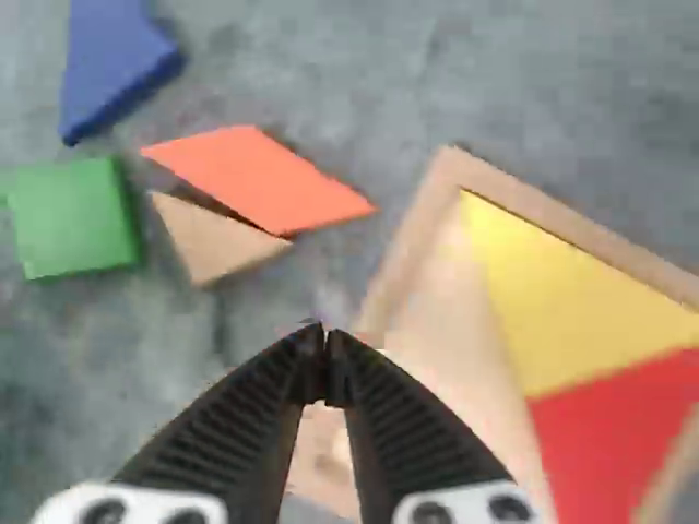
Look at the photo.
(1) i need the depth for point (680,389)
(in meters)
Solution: 0.159 meters
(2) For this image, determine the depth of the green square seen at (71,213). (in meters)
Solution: 0.154 meters
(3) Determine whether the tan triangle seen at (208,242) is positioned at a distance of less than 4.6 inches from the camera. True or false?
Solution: false
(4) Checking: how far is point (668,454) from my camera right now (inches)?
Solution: 6.3 inches
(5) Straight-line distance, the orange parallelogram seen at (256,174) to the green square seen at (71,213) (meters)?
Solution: 0.059 meters
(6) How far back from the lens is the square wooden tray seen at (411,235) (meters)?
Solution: 0.157 meters
